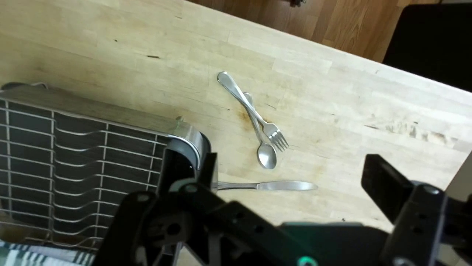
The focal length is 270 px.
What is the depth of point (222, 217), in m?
0.090
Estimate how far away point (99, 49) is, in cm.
47.0
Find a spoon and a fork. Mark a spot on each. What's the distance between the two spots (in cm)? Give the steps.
Spoon: at (266, 150), depth ≈ 55.4 cm
Fork: at (271, 130), depth ≈ 53.9 cm
Gap across the image ≈ 4.2 cm
Depth gap = 55.4 - 53.9 = 1.5 cm
Straight-line distance = √(gap across the image² + depth gap²) = √(4.2² + 1.5²) = 4.5 cm
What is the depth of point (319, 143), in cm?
55.4
